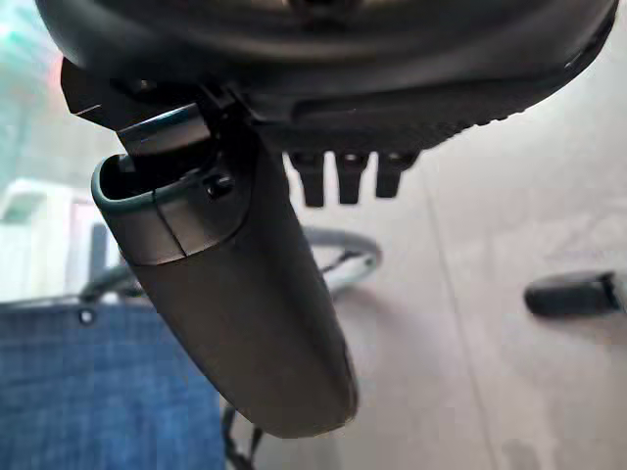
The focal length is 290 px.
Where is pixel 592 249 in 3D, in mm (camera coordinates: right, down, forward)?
(458, 6, 479)

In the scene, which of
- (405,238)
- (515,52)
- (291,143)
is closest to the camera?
(515,52)

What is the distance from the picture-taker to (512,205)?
54.9cm

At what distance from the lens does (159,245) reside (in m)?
0.060

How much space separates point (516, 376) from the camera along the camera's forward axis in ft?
1.721

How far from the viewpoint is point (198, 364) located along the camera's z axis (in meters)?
0.077

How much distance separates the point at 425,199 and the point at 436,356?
1.097ft

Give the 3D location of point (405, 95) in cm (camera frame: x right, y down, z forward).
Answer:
(1.6, -2.6, 5.2)

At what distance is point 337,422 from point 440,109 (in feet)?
0.312

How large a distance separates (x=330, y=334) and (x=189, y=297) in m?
0.042

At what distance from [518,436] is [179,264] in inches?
27.08

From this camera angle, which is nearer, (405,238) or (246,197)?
(246,197)

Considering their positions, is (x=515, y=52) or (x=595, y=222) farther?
(x=595, y=222)

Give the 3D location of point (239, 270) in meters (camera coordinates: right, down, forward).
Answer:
(-0.016, 0.006, 0.065)

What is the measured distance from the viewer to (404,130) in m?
0.063

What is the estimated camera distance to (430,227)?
63.6cm

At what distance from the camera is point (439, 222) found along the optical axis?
62.5 cm

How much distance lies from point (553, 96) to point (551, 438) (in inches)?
23.19

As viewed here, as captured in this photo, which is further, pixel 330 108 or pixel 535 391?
pixel 535 391

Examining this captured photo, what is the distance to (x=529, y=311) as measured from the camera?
519mm

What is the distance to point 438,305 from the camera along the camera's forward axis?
61.4cm

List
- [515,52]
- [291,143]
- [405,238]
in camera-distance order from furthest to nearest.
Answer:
[405,238] > [291,143] > [515,52]

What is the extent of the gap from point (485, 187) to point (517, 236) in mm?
110
